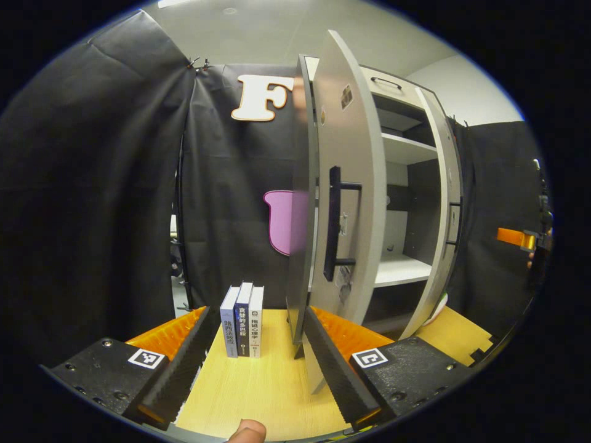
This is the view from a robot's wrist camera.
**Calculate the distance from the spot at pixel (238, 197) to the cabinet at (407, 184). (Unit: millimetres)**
705

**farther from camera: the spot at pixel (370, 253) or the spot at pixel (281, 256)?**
spot at pixel (281, 256)

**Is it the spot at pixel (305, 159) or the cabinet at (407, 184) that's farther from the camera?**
cabinet at (407, 184)

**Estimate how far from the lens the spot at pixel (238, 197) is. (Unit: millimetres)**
713

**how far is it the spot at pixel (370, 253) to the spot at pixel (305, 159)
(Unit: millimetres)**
332

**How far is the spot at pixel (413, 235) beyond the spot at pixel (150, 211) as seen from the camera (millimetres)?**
203

